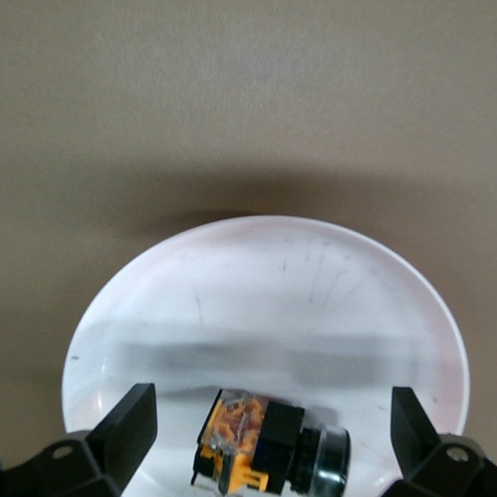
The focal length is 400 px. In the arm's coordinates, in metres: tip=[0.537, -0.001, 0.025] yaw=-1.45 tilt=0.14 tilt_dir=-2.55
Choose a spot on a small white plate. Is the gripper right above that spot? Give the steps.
Small white plate: at (295, 310)
Where the gripper would land: (276, 356)
Error right in the picture ~ 0.009 m
Error up in the picture ~ 0.024 m
Picture right, in the arm's axes = (cos(yaw), sin(yaw)) = (cos(-1.45), sin(-1.45)) = (0.121, -0.993)
Picture up, in the arm's axes = (-sin(yaw), cos(yaw)) = (0.993, 0.121)
Move = error right * picture right + error up * picture up = 0.009 * (0.121, -0.993) + 0.024 * (0.993, 0.121) = (0.025, -0.006) m
Goal = tip + move = (0.537, -0.001) + (0.025, -0.006) = (0.562, -0.007) m
Length of the move = sqrt(0.025**2 + (-0.006)**2) = 0.026 m
Lined up (within 0.02 m)? 0.026 >= 0.02, so no
